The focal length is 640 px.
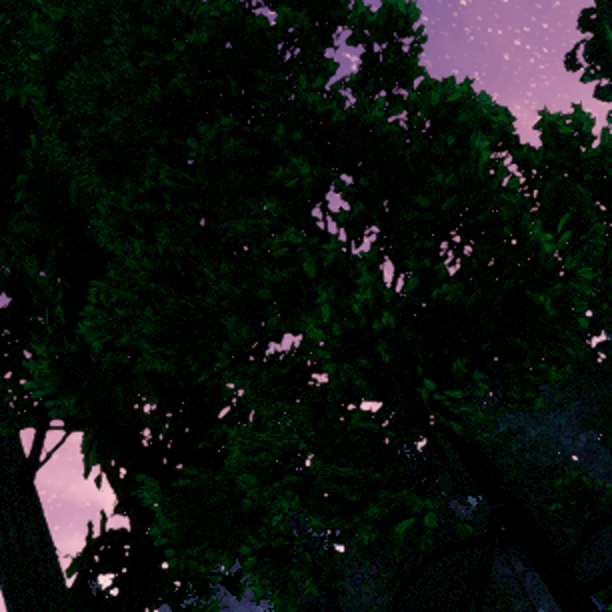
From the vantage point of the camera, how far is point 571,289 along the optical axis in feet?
16.7

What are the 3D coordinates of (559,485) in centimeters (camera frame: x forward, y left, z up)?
(1008, -410, -291)

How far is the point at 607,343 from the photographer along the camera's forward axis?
55.6 meters

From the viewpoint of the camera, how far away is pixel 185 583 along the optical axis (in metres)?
13.8

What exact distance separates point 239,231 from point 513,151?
3.21 metres

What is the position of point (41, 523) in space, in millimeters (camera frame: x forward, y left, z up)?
(15615, 6506, -5358)

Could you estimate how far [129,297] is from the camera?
8312 mm

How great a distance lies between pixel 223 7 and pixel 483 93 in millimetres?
3817

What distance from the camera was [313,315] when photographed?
5.70m

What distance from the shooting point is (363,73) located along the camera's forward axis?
9.11 m

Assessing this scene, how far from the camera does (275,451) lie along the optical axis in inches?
203

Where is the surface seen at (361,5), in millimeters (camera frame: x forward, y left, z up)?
(8543, -720, 3871)

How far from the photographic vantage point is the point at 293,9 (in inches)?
366

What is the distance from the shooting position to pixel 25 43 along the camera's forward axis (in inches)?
255
